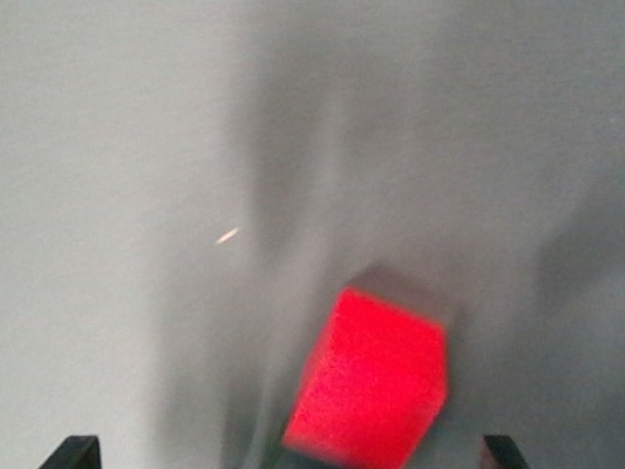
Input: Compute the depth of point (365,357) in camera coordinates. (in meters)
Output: About 0.164 m
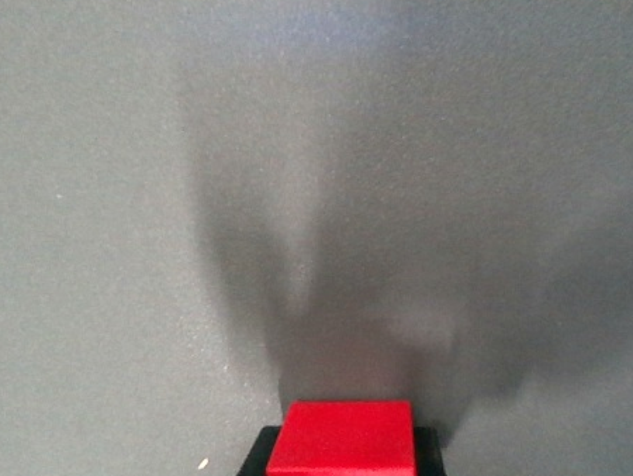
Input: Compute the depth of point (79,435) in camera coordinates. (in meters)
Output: About 0.175 m
